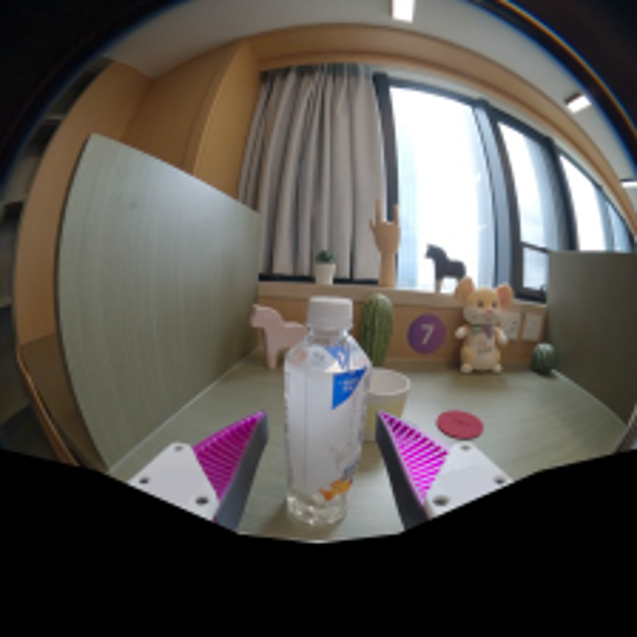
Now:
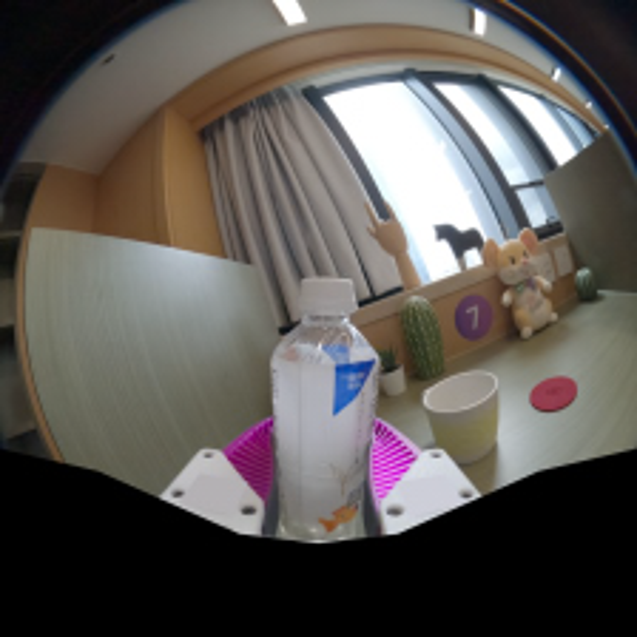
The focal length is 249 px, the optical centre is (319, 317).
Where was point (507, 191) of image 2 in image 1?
[516, 244]
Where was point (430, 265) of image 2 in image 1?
[414, 274]
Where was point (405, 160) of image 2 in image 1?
[435, 175]
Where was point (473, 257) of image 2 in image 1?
[449, 285]
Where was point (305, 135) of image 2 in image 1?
[356, 115]
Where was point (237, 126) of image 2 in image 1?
[299, 81]
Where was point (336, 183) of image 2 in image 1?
[363, 169]
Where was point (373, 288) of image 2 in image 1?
[353, 272]
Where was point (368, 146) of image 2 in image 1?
[409, 149]
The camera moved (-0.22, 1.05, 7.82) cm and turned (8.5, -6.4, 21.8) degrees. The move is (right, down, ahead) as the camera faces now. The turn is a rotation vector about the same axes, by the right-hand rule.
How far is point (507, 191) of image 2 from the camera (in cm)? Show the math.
In image 1: (516, 244)
Lens distortion: too large to triangulate
Estimated depth: about 89.9 cm
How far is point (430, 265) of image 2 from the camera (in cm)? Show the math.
In image 1: (414, 274)
Lens distortion: too large to triangulate
Estimated depth: about 109.3 cm
